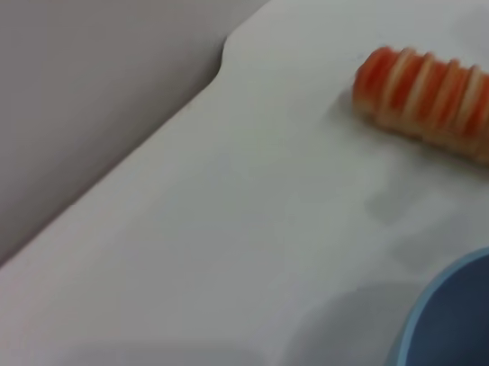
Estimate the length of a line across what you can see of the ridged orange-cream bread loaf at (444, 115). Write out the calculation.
Actual span ~ 5.6 cm
Opposite edges: (436, 145), (459, 62)
Span in the image = sqrt((459 - 436)**2 + (145 - 62)**2) = 86 px
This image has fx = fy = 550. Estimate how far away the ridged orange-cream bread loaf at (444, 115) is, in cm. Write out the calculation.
Depth = focal length * actual span / span in the image = 550 * 5.6 / 86 = 35.8 cm
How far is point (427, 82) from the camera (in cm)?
34.1
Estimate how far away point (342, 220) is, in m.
0.325
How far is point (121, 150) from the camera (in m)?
0.396
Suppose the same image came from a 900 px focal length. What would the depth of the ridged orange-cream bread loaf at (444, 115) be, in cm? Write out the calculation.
Depth = focal length * actual span / span in the image = 900 * 5.6 / 86 = 58.6 cm
